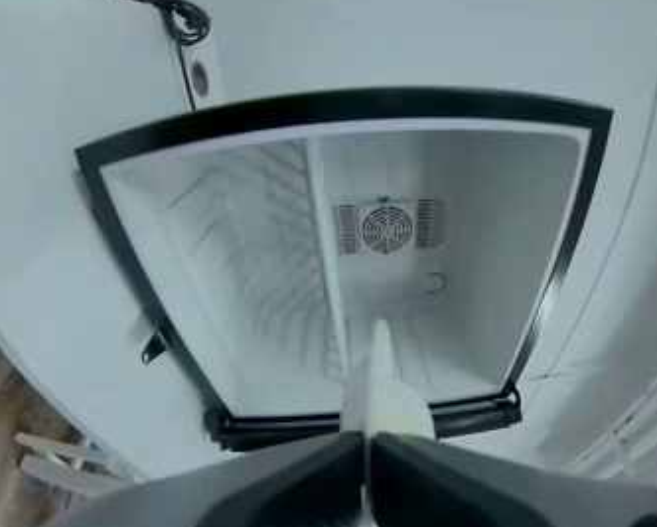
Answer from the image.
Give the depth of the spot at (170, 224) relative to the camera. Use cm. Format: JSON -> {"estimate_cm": 30.3}
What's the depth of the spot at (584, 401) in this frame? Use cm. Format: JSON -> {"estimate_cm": 165.1}
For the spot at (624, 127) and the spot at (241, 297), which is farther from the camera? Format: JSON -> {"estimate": "spot at (624, 127)"}
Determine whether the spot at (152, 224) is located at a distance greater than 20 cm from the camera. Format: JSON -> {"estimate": true}
